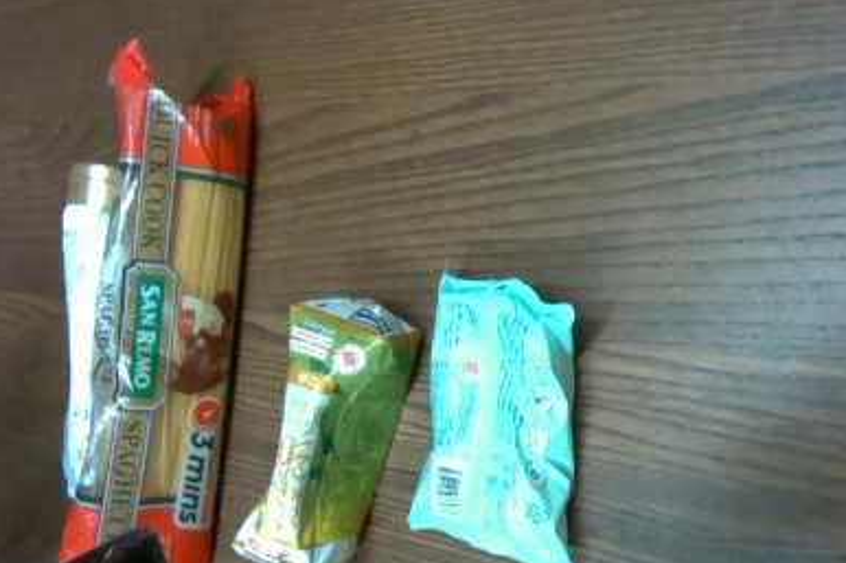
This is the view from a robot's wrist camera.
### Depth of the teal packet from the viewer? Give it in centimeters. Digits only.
31.5

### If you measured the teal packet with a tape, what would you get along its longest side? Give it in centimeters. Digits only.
12.2

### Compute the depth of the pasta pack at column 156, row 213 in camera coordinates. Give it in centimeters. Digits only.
37.8

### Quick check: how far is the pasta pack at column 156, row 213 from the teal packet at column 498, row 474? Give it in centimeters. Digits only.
23.0

